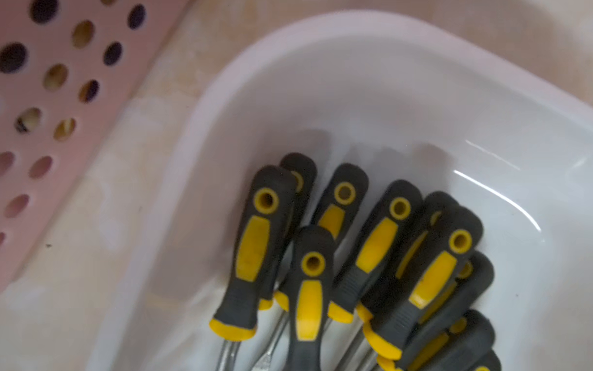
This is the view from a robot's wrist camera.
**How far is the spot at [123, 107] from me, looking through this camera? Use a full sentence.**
Seen from the camera, the spot at [123, 107] lies at a depth of 15.4 centimeters.

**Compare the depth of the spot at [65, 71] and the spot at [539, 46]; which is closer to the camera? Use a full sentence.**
Between the spot at [65, 71] and the spot at [539, 46], the one more in the foreground is the spot at [65, 71].

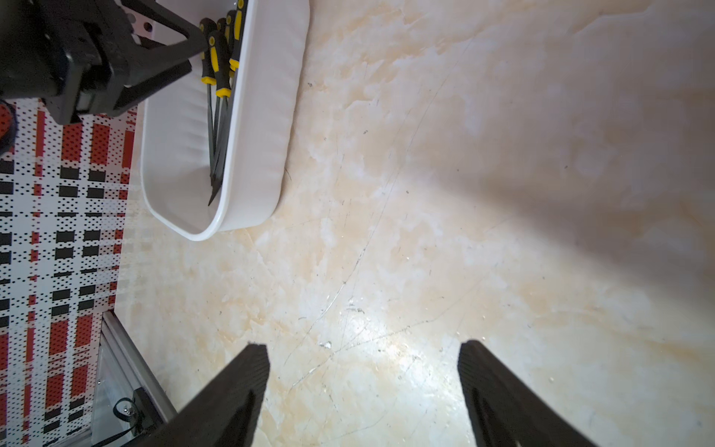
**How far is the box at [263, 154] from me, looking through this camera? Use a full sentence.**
Seen from the camera, the box at [263, 154] lies at a depth of 21.2 centimeters.

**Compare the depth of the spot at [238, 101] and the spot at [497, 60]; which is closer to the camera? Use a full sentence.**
Between the spot at [238, 101] and the spot at [497, 60], the one more in the foreground is the spot at [497, 60].

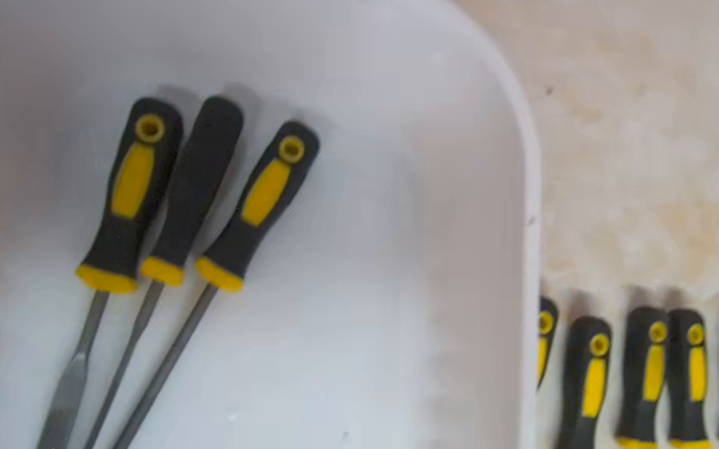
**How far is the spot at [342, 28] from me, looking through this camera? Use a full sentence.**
Seen from the camera, the spot at [342, 28] lies at a depth of 17.5 centimeters.

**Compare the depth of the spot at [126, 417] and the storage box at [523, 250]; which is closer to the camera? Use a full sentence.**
Between the spot at [126, 417] and the storage box at [523, 250], the one more in the foreground is the storage box at [523, 250].

